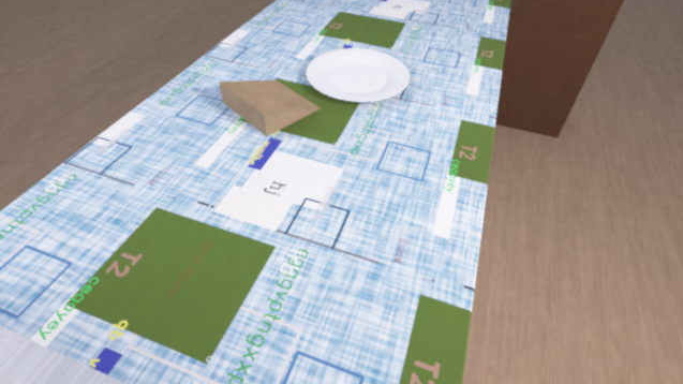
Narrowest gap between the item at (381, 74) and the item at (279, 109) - 2.5 cm
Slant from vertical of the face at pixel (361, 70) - 90°
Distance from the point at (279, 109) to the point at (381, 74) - 24.7 cm
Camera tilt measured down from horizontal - 47°
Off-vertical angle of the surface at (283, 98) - 70°
